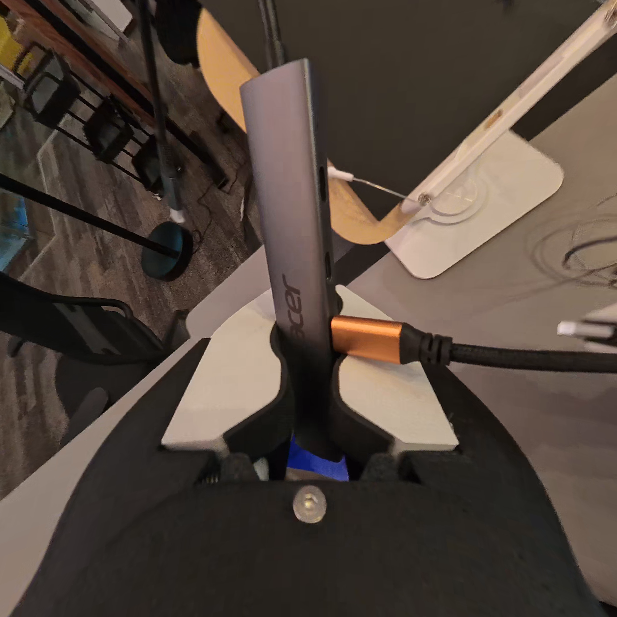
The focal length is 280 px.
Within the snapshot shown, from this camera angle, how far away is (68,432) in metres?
0.886

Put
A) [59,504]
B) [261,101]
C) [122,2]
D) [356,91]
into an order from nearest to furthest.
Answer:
1. [261,101]
2. [356,91]
3. [59,504]
4. [122,2]

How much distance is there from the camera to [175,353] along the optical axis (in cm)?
67.6

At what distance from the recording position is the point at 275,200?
0.244ft

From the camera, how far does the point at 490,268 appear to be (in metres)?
0.379

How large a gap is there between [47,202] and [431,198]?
1630 millimetres

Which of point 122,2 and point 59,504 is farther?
point 122,2

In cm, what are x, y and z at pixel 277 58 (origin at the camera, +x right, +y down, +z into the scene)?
(-0.7, -5.9, 6.7)

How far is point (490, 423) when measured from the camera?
0.065m

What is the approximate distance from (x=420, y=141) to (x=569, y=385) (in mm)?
326

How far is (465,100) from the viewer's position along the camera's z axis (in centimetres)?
24.3

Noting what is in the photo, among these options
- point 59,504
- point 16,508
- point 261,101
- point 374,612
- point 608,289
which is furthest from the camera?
point 16,508

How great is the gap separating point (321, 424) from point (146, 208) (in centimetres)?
238.2

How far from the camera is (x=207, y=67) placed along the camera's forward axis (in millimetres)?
222

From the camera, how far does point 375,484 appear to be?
5.1 centimetres

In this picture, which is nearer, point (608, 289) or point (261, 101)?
point (261, 101)

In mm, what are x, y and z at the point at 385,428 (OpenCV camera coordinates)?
(18, 28, 64)

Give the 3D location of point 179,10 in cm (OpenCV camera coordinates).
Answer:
(-57.2, -132.1, 125.6)

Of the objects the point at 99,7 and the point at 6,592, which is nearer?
the point at 6,592

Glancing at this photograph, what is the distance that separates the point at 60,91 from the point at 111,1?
6.950 ft

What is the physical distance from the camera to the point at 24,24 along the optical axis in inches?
117.60

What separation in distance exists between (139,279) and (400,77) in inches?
80.91

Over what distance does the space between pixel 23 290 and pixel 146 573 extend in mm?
1316
